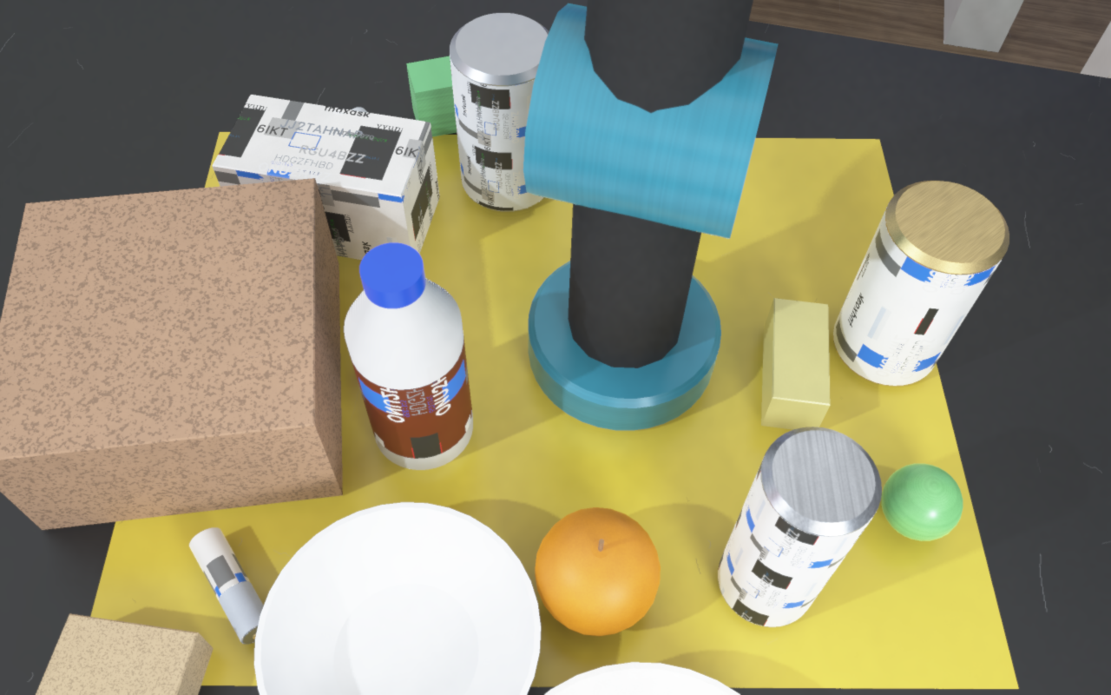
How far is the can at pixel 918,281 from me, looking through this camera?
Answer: 52.4 cm
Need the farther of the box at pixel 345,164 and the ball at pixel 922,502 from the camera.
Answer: the box
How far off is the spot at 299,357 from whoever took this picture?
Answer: 51.6 cm
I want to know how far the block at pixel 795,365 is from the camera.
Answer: 57.8 cm
